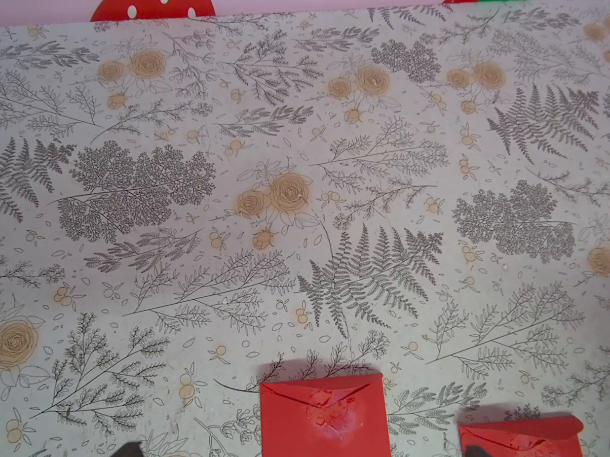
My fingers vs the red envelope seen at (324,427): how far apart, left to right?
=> 1 cm to the right
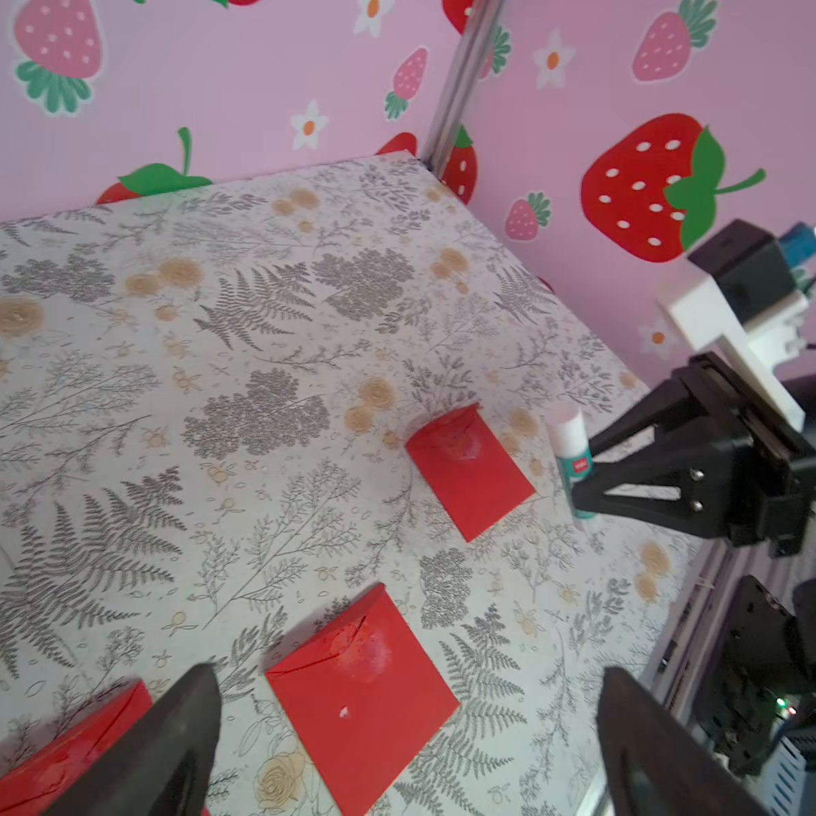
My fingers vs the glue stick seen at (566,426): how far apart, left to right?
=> 8 cm to the right
